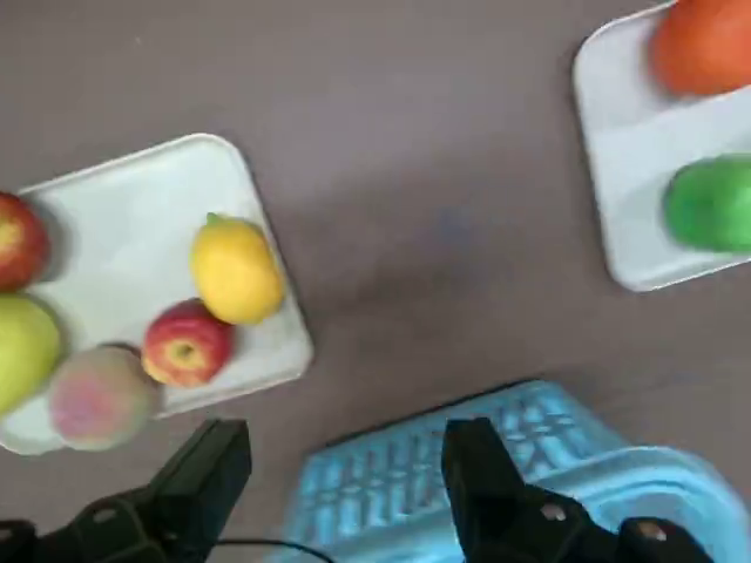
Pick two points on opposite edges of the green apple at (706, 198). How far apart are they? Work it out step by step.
Actual size ≈ 6.9 cm
Edge pixels: (706, 160), (706, 249)
Apparent size = 249 - 160 = 89 px
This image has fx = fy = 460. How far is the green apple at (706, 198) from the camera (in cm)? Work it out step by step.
Depth = focal length × actual size / apparent size = 460 × 6.9 / 89 = 35.7 cm
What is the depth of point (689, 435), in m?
0.440
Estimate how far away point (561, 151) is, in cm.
37.1
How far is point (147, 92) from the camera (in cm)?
35.2
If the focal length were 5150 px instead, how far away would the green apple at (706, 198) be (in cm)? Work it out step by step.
Depth = focal length × actual size / apparent size = 5150 × 6.9 / 89 = 399.3 cm
